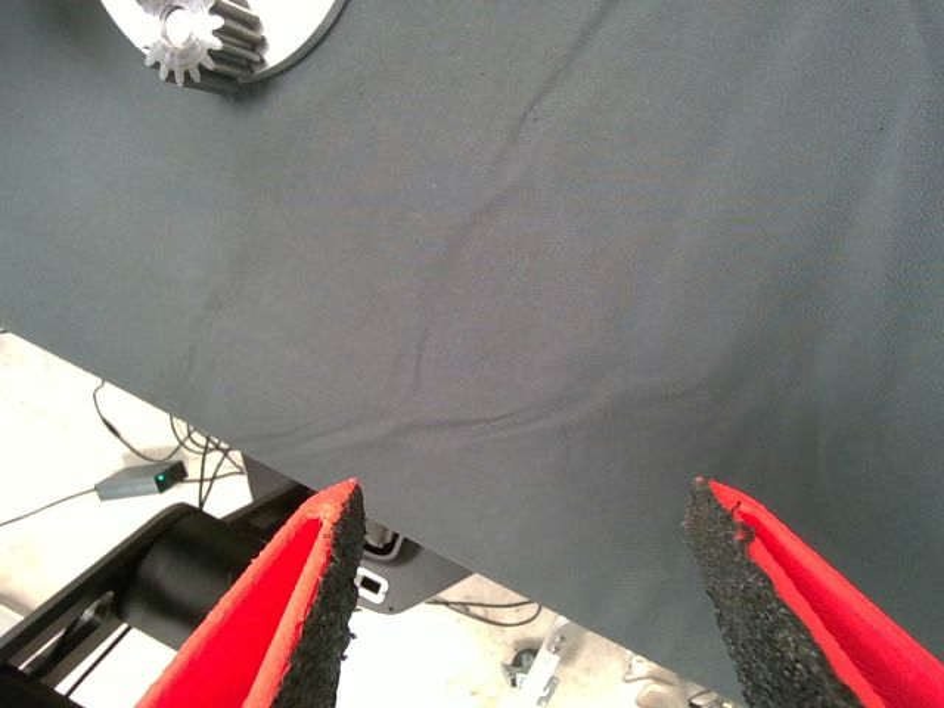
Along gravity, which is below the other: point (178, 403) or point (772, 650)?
Point (178, 403)

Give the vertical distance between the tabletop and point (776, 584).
178 millimetres

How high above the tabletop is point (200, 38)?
32 millimetres

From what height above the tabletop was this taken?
246 millimetres

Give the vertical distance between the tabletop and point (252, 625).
197 millimetres

